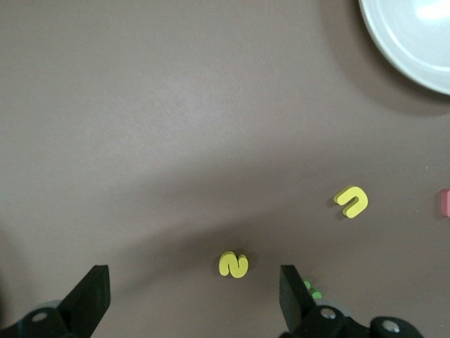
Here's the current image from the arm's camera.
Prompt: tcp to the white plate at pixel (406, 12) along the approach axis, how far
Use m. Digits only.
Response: 0.098

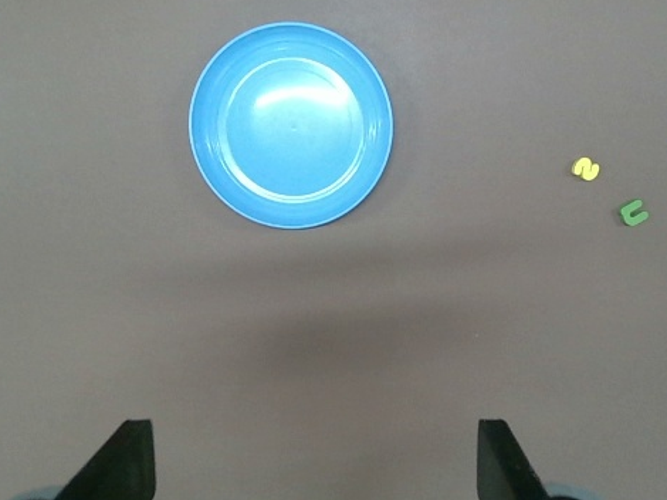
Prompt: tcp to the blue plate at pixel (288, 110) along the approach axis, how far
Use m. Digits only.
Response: 0.398

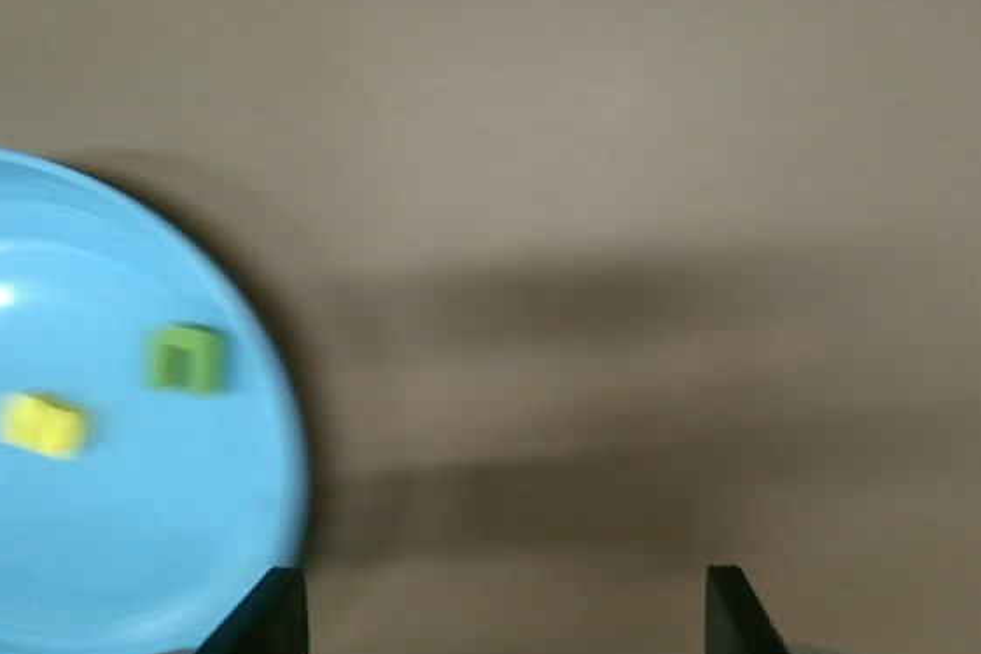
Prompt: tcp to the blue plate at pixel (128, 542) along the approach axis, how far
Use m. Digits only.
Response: 0.075

